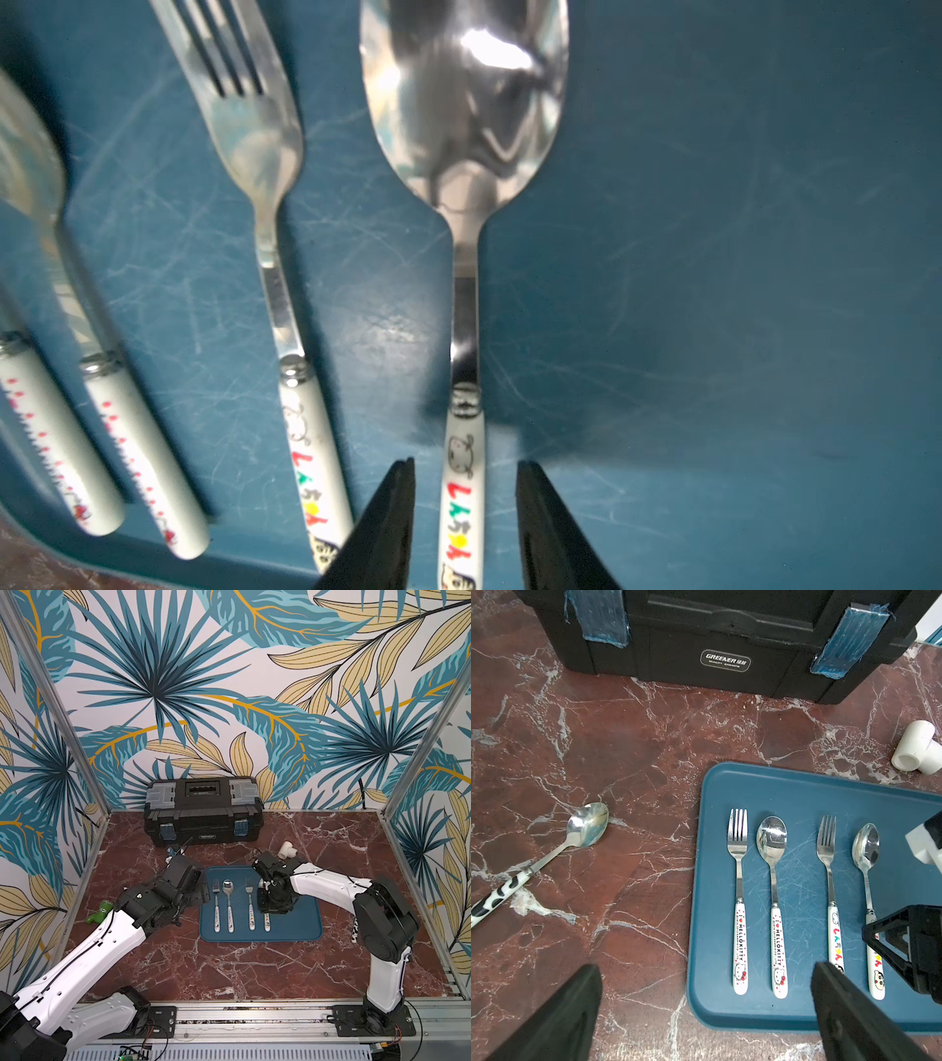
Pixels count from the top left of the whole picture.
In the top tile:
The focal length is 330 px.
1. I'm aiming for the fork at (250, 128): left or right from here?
left
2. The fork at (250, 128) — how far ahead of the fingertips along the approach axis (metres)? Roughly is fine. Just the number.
0.02
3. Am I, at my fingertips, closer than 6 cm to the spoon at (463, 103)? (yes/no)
no
